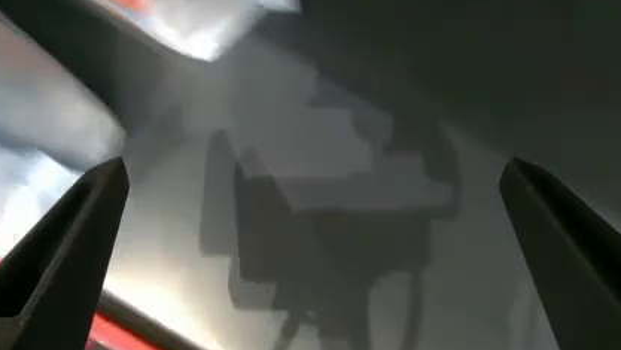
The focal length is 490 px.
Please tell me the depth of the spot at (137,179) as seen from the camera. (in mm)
It's roughly 202mm from the lens.
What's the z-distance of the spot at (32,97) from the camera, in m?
Maybe 0.131m.
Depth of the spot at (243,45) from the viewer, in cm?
The spot at (243,45) sits about 21.0cm away.
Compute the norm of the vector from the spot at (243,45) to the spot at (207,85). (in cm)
approx 2.3cm
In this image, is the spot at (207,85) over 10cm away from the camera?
yes
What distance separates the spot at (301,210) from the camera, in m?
The depth is 0.203m.
